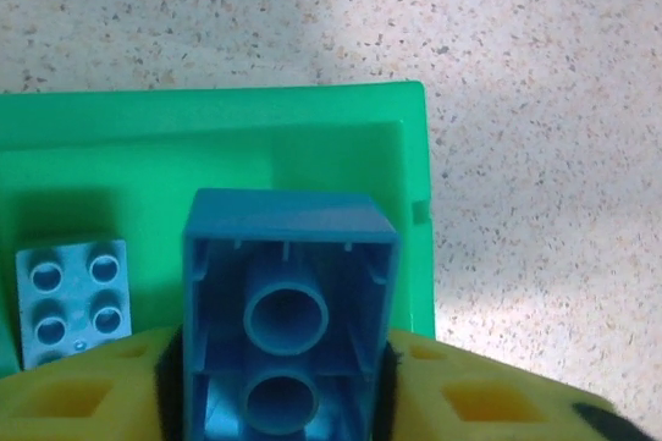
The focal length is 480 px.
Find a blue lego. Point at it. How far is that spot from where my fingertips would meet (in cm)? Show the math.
Where the fingertips would meet: at (277, 351), depth: about 9.3 cm
Blue lego: at (291, 269), depth: about 7.8 cm
Forward = object depth - fingertip depth = 7.8 - 9.3 = -1.5 cm
Right of the fingertips: about 0.2 cm
Down from the fingertips: about -1.9 cm
Total distance = sqrt(forward^2 + right^2 + down^2) = sqrt((-1.5)^2 + 0.2^2 + (-1.9)^2) = 2.4 cm
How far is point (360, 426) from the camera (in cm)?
8.3
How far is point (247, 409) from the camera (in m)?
0.081
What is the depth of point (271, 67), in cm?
19.1
